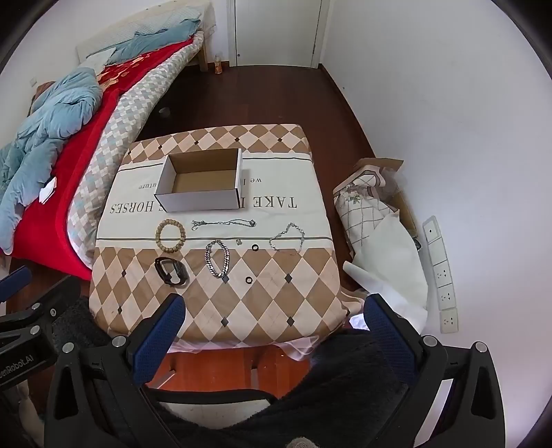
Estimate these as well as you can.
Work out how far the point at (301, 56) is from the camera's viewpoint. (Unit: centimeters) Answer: Roughly 163.2cm
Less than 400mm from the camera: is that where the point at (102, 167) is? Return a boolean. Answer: False
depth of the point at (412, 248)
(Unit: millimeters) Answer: Roughly 695mm
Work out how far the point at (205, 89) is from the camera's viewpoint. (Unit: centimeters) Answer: Roughly 146.4cm
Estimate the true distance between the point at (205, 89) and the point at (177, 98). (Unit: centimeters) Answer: Roughly 25.3cm
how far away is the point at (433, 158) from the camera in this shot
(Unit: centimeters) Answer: Roughly 61.9cm
